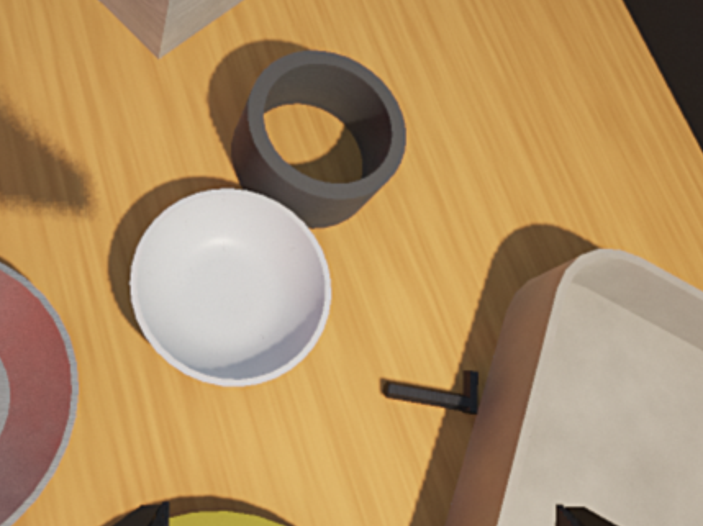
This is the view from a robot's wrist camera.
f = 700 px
3D dist the surface at x=559, y=405 to the hex key seen at x=438, y=397 ... 3.3 inches
the surface at x=615, y=4 z distance from camera ... 22.7 inches
the bowl seen at x=230, y=287 depth estimate ... 15.3 inches
